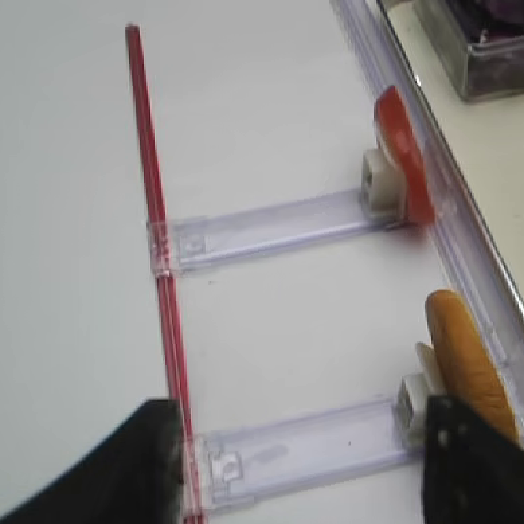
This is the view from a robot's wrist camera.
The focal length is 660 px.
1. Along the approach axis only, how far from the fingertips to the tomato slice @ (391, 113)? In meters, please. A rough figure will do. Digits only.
0.28
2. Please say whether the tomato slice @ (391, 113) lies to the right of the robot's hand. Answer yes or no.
yes
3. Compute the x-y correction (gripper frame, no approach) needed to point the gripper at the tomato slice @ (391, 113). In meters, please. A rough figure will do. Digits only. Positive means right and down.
(0.05, -0.03)
